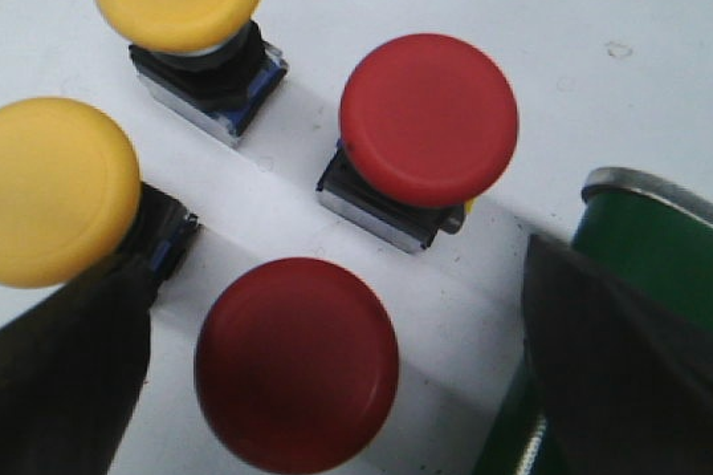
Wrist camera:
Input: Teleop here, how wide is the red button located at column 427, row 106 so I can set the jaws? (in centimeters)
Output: Approx. 3.7cm.
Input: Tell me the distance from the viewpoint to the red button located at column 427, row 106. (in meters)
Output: Approx. 0.136m.
